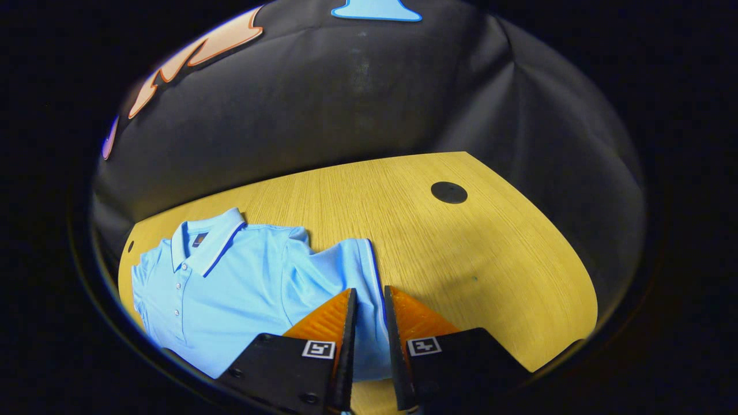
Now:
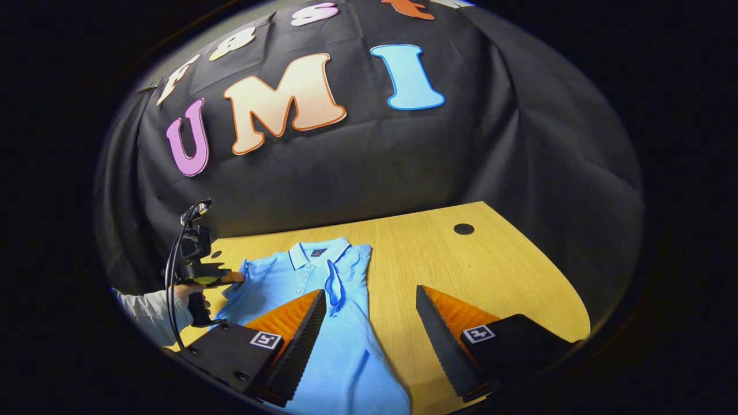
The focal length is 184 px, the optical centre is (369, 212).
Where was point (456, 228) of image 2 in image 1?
[436, 190]
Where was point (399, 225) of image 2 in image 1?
[331, 185]
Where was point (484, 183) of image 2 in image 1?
[468, 130]
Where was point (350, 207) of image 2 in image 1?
[255, 159]
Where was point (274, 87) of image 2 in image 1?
out of view
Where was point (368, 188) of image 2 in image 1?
[280, 124]
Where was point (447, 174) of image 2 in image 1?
[415, 107]
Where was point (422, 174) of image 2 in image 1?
[374, 102]
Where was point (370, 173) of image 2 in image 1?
[285, 99]
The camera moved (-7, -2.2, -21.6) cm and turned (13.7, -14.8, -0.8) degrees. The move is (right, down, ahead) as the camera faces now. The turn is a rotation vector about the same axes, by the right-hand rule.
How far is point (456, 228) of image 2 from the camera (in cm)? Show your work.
In image 1: (436, 190)
Lens distortion: too large to triangulate
Depth ≈ 42.8 cm
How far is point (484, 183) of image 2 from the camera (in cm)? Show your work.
In image 1: (468, 130)
Lens distortion: too large to triangulate
Depth ≈ 54.3 cm
